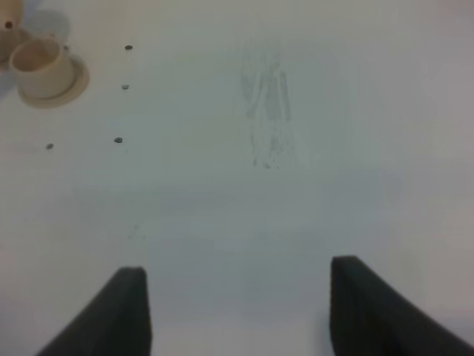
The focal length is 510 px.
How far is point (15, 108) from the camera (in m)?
0.536
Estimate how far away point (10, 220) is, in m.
0.447
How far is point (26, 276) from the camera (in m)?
0.411
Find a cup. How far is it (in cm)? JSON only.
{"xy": [35, 62], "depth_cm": 53.8}
